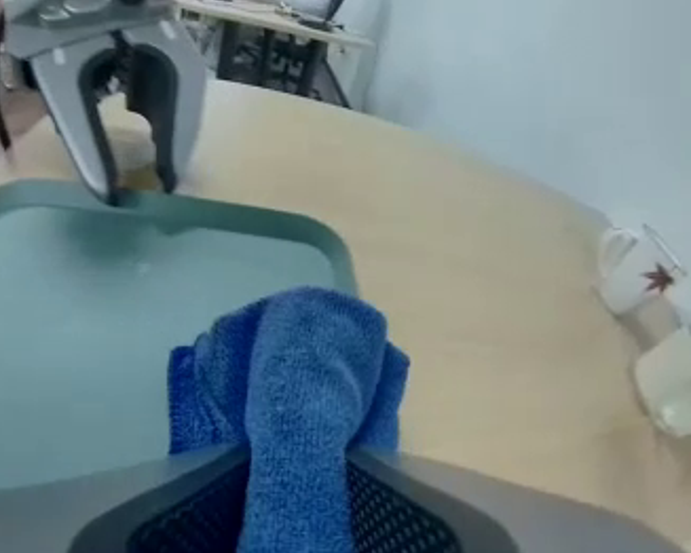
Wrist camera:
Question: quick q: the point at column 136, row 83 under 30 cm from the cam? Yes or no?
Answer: Yes.

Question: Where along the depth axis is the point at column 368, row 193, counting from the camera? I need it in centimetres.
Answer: 28.7 cm.

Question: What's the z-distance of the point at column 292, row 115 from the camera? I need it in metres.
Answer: 0.356 m.

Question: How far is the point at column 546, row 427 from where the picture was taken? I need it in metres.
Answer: 0.178 m.

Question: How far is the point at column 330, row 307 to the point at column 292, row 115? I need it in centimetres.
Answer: 31.9 cm.

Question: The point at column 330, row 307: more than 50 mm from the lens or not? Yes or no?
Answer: Yes.

